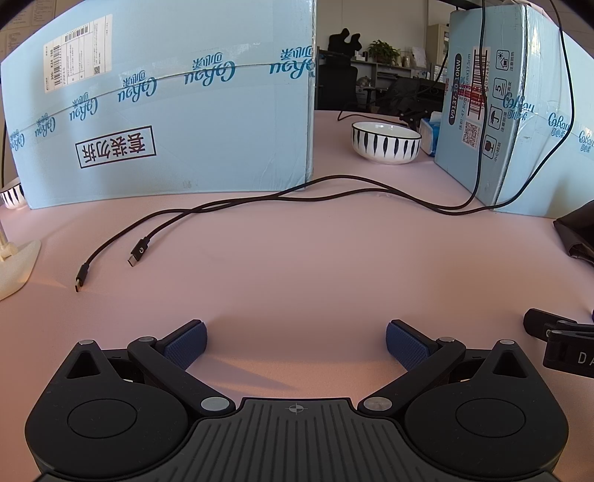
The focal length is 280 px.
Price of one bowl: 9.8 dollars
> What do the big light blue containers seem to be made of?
They seem to be made of cardboard.
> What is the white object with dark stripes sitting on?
It is sitting on the pink table.
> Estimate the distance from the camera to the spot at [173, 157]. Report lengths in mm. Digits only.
269
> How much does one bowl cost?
One bowl costs 9.8 dollars.
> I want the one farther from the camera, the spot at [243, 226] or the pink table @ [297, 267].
spot at [243, 226]
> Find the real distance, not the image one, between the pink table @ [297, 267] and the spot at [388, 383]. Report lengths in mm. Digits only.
102
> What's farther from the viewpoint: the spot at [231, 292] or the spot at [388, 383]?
spot at [231, 292]
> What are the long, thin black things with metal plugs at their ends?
They are cables.
